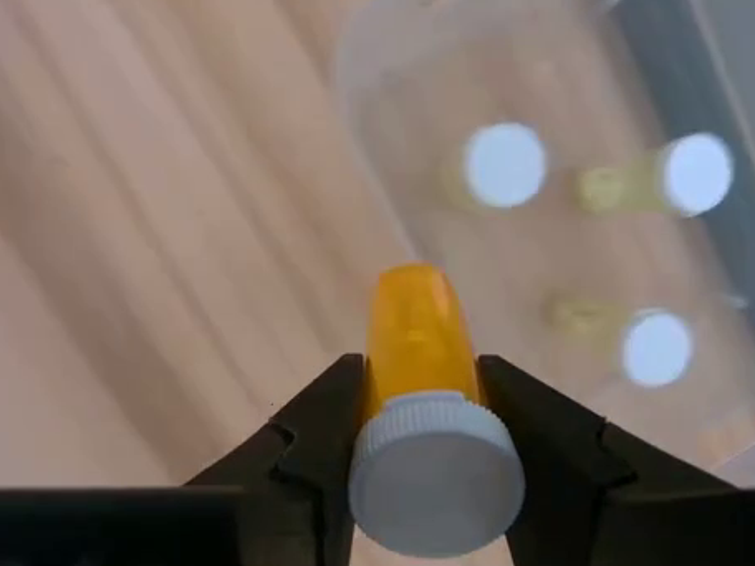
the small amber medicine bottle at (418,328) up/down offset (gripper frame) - 0.01 metres up
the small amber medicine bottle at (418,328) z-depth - 0.10 metres
